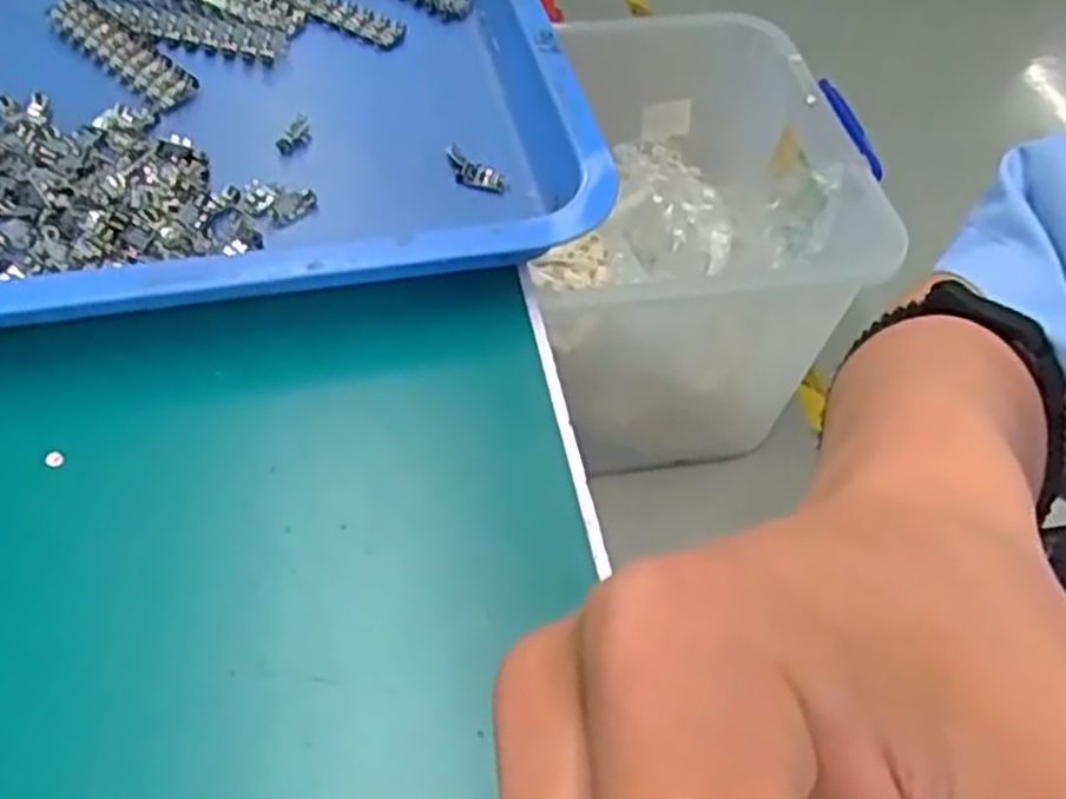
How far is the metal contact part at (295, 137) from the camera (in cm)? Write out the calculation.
Opposite edges: (309, 121), (281, 154)
Real size ≈ 2.1 cm
Size in pixels = sqrt((309 - 281)^2 + (154 - 121)^2) = 43 px
Focal length ≈ 940 px
Depth = focal length * real size / size in pixels = 940 * 2.1 / 43 = 45.9 cm
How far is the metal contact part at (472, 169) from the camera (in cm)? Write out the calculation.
Opposite edges: (445, 151), (506, 189)
Real size ≈ 3.5 cm
Size in pixels = sqrt((506 - 445)^2 + (189 - 151)^2) = 72 px
Depth = focal length * real size / size in pixels = 940 * 3.5 / 72 = 45.7 cm
